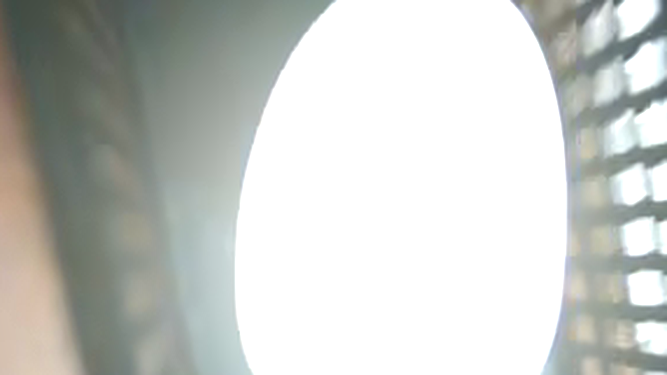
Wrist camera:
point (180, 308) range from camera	19 cm
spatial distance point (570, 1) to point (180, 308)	12 cm
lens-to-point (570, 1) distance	19 cm
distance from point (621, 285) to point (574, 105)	5 cm
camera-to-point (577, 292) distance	20 cm
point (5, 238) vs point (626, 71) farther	point (5, 238)
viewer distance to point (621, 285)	18 cm
